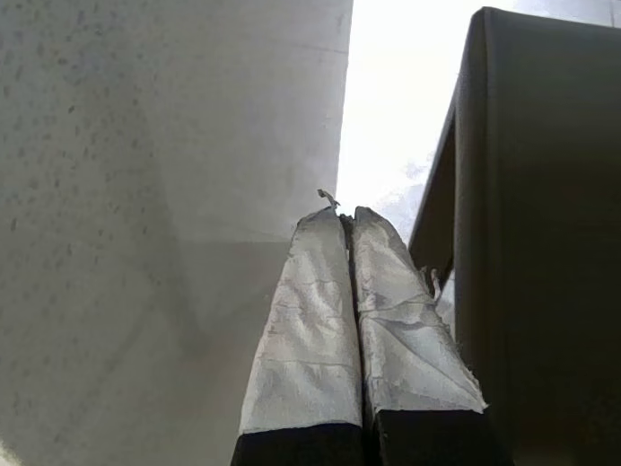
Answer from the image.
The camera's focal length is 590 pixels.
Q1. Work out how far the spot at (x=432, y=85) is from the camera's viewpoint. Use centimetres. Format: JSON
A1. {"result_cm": 133.5}

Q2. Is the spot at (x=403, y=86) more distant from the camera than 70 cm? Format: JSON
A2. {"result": true}

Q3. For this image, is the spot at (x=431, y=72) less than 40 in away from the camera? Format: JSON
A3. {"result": false}

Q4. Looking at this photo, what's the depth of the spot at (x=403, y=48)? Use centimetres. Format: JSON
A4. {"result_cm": 141.7}

